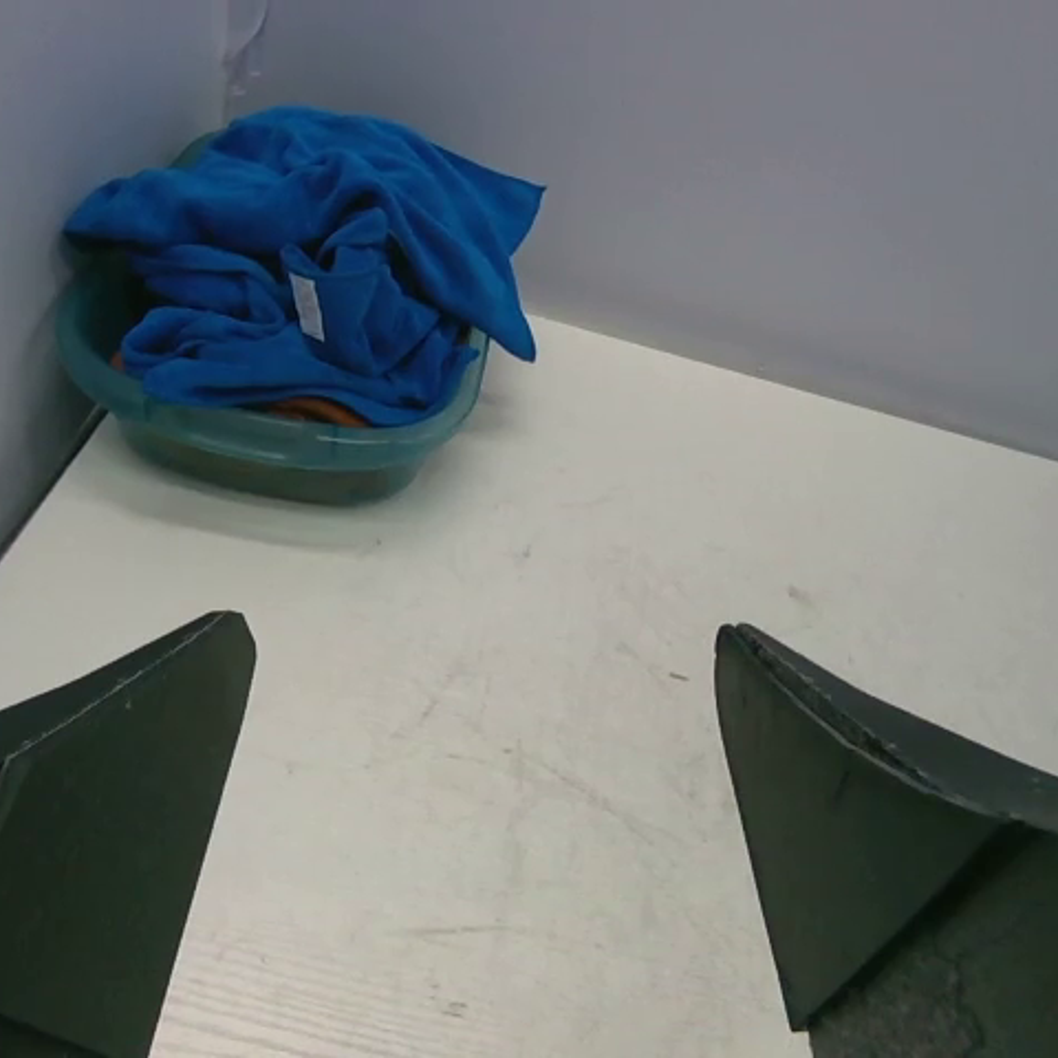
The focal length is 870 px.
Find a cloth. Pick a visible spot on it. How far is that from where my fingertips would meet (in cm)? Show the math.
Where the fingertips would meet: pixel (479, 639), depth ≈ 14.9 cm
Cloth: pixel (325, 254), depth ≈ 50.2 cm
Ahead = object depth - fingertip depth = 50.2 - 14.9 = 35.3 cm
Right of the fingertips ≈ -10.2 cm
Down from the fingertips ≈ -18.2 cm
Total distance = √(ahead² + right² + down²) = √(35.3² + (-10.2)² + (-18.2)²) = 41.0 cm
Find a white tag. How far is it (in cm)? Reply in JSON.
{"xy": [305, 296], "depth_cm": 47.9}
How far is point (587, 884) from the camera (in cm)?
42.5
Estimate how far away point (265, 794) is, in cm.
41.9
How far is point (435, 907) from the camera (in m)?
0.401
